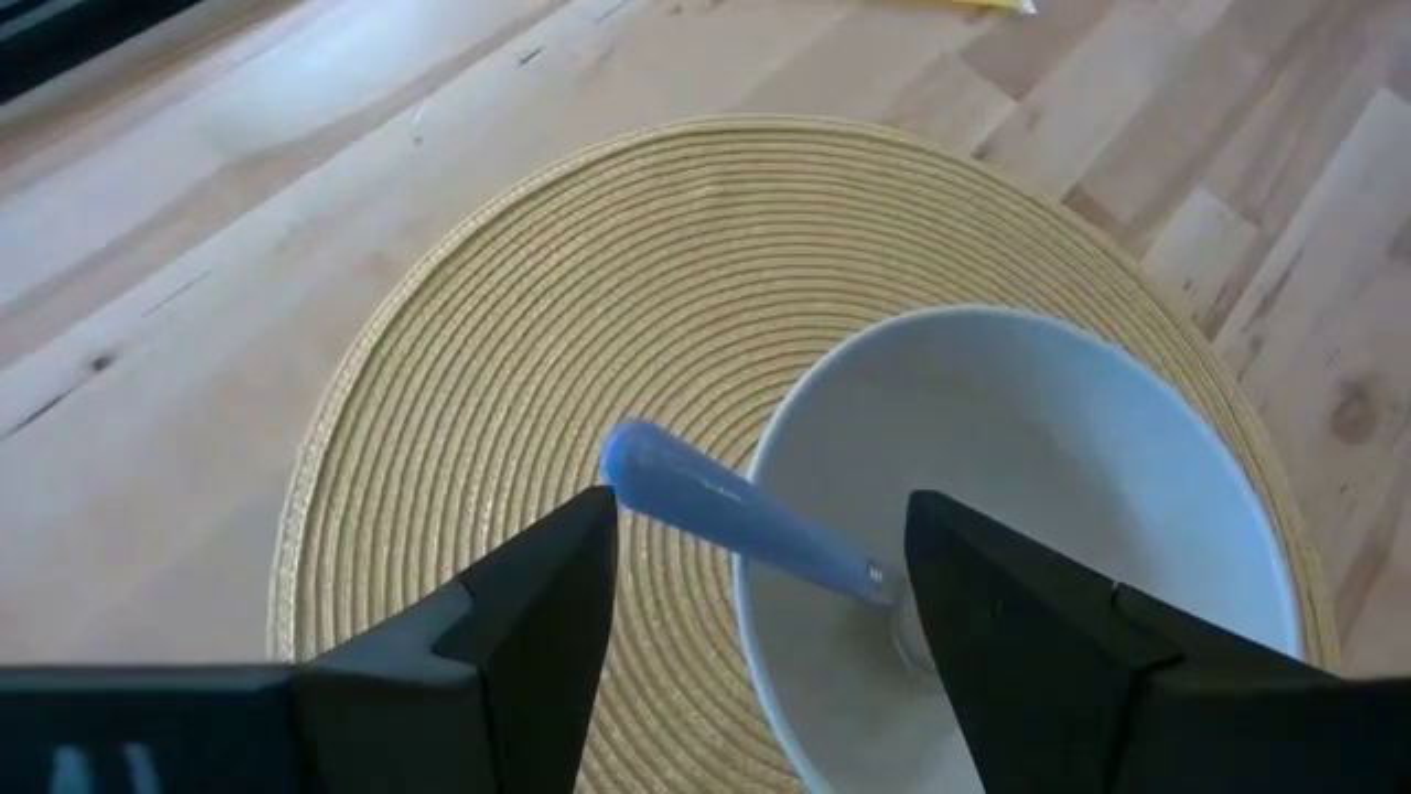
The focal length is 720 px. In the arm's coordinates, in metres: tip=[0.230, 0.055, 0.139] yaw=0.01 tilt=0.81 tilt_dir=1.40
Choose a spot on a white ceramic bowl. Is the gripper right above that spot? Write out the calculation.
White ceramic bowl: pixel (977, 404)
Spot straight below the gripper: (658, 649)
Gap right in the image ≈ 0.105 m
Gap up in the image ≈ 0.078 m
Image right, in the arm's axes = (cos(yaw), sin(yaw)) = (cos(0.01), sin(0.01)) = (1.000, 0.010)
Image up, in the arm's axes = (-sin(yaw), cos(yaw)) = (-0.010, 1.000)
Move = gap right × image right + gap up × image up = 0.105 × (1.000, 0.010) + 0.078 × (-0.010, 1.000) = (0.104, 0.079) m
New position = tip + move = (0.230, 0.055) + (0.104, 0.079) = (0.334, 0.134) m
Length of the move = √(0.104² + 0.079²) = 0.131 m
Lined up (within 0.02 m)? 0.131 ≥ 0.02, so no
